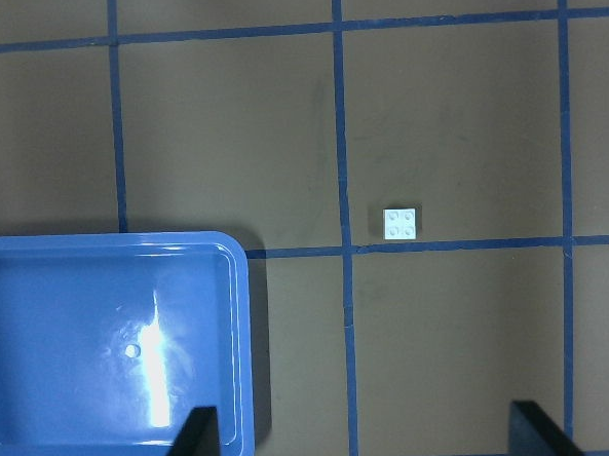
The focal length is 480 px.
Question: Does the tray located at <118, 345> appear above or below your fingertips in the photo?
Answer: above

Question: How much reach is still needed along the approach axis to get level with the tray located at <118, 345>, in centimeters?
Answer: around 36.4 centimeters

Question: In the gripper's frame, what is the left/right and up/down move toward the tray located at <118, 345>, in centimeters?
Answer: left by 24.5 centimeters, then down by 9.9 centimeters

